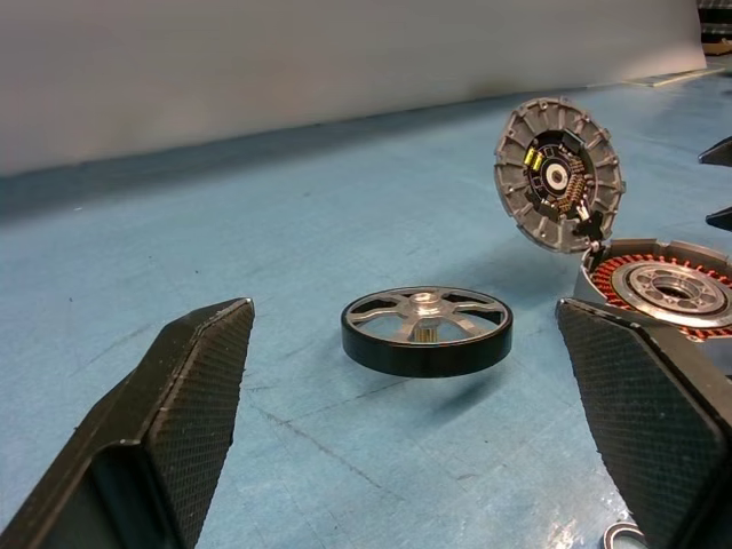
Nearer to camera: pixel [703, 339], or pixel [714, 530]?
Pixel [714, 530]
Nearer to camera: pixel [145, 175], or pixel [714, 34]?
Pixel [145, 175]
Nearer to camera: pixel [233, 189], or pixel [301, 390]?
Pixel [301, 390]
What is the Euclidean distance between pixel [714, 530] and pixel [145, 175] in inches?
20.2 inches
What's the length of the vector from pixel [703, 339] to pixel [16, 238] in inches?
18.3 inches
